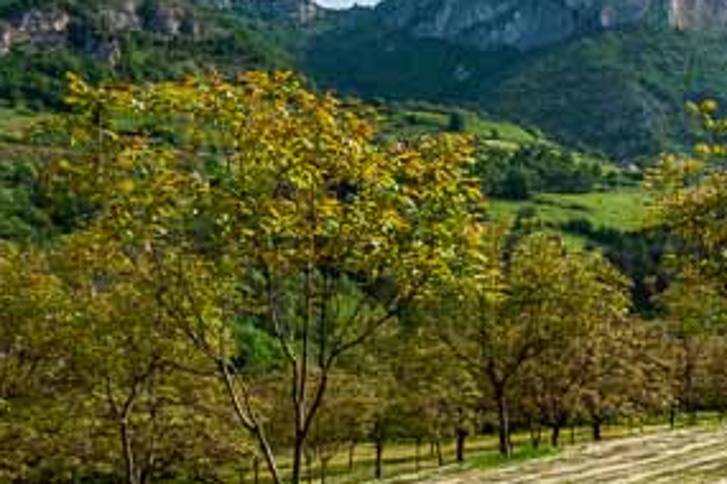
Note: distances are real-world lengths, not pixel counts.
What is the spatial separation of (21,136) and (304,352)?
495cm

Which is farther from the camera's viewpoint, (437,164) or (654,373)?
(654,373)

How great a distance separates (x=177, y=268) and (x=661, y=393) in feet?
194

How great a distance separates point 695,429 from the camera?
5109cm

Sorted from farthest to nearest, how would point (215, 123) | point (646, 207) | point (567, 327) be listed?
point (567, 327)
point (646, 207)
point (215, 123)

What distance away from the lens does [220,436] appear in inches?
1804

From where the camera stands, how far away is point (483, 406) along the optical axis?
248 ft

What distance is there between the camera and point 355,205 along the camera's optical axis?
1206 cm

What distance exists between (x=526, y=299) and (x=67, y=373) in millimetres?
25906

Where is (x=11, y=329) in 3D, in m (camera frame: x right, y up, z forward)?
(-17.18, -4.44, 40.50)

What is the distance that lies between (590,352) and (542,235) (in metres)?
11.2

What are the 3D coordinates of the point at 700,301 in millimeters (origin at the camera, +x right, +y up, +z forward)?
(11081, -1974, 25176)

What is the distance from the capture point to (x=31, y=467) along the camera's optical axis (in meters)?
44.4

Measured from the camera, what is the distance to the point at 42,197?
13344 millimetres

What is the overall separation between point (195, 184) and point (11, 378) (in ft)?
112

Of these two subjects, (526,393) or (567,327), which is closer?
(567,327)

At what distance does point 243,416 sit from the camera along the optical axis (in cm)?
1299

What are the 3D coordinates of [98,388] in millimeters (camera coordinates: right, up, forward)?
(-13320, -7522, 41126)

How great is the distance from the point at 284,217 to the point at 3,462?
33.5 m

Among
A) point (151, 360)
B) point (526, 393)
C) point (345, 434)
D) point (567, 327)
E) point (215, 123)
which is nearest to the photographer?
point (215, 123)

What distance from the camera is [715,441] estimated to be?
132 feet

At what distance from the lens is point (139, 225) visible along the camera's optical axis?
40.6ft
